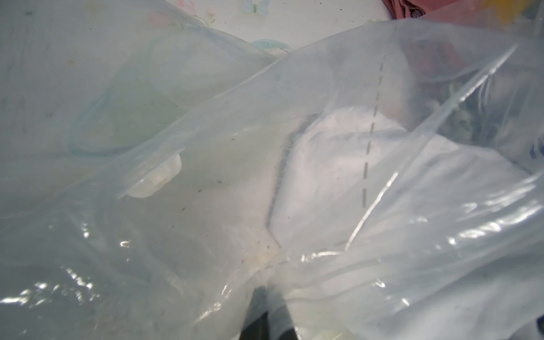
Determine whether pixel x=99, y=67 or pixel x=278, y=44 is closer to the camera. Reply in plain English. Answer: It's pixel x=99, y=67.
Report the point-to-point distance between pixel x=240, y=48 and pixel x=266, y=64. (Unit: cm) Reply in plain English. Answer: The distance is about 3.7 cm.
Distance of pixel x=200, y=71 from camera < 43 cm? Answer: yes
